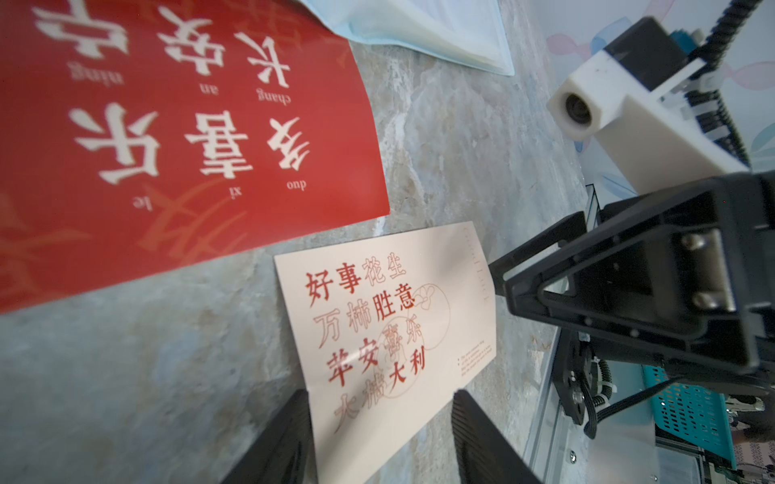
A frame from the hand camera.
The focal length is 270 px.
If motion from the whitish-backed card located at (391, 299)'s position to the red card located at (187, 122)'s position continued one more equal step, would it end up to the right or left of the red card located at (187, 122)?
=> left
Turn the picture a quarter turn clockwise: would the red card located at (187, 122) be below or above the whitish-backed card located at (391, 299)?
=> above
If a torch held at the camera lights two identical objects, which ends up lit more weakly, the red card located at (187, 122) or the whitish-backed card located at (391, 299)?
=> the whitish-backed card
